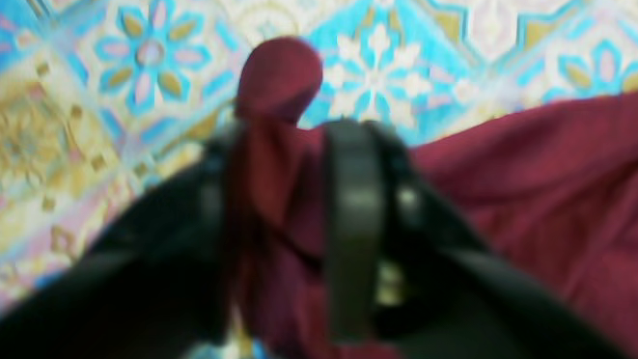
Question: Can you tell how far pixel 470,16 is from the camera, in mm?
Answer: That's 291 mm.

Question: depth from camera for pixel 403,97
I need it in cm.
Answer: Pixel 403,97 sits about 27.9 cm away.

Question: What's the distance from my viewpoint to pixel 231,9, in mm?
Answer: Around 296 mm.

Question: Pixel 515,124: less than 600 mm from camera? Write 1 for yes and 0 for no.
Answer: 1

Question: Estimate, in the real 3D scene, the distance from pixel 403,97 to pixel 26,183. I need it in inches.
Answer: Roughly 8.0 in.

